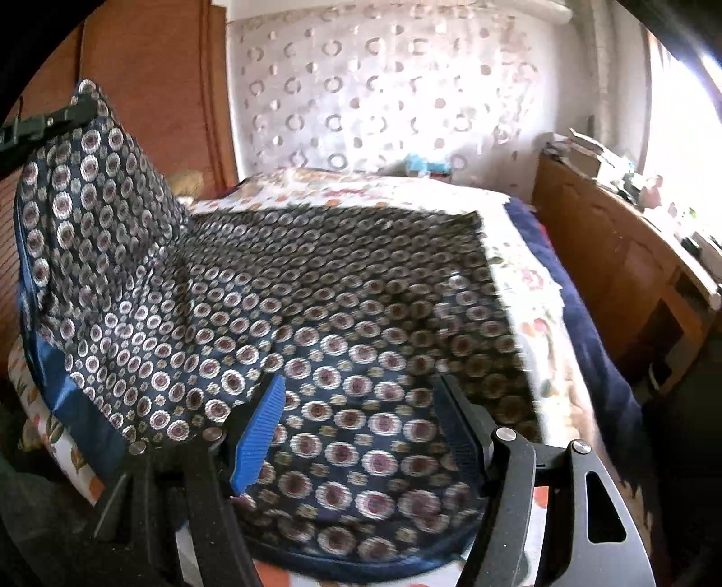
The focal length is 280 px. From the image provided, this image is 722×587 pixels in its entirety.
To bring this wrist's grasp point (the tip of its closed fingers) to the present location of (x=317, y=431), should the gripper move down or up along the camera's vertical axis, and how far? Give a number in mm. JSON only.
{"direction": "down", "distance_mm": 36}

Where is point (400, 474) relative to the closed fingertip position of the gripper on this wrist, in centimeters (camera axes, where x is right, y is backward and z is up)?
(2.2, -0.8, -5.6)

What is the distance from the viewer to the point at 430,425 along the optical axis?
0.522 feet

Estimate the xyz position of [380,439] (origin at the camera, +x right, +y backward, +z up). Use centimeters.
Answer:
(1.2, -15.3, -7.6)

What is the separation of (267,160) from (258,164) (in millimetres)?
101

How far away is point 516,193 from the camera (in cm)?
178.7

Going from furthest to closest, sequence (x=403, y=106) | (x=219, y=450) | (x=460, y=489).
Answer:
(x=403, y=106) > (x=460, y=489) > (x=219, y=450)

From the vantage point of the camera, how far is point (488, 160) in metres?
1.69

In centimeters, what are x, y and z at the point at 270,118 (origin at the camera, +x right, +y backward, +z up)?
(-70.3, -176.0, 151.5)

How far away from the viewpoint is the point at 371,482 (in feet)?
0.44

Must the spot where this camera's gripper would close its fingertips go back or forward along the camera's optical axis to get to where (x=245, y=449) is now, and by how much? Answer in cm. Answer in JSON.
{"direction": "back", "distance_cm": 6.0}

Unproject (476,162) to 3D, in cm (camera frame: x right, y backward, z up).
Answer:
(86.4, -172.0, 108.1)

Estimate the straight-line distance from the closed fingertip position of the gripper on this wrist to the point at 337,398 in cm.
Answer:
5.2

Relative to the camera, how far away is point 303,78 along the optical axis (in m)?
1.51

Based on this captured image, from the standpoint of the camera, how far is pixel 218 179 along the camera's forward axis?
4.015ft

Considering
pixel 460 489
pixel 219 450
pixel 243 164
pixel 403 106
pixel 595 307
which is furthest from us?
pixel 243 164

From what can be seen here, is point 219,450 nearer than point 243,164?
Yes

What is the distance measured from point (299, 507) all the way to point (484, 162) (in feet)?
7.21

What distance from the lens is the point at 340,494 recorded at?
0.13 meters

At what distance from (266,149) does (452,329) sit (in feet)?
7.70

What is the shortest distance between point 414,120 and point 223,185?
136.8 centimetres

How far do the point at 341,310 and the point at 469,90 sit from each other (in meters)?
2.05

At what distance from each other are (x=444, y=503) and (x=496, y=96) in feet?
7.20

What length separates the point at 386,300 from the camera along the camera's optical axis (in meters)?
0.24

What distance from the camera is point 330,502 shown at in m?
0.12

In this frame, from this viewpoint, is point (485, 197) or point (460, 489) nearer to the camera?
point (460, 489)

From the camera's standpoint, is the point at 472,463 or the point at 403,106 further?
the point at 403,106
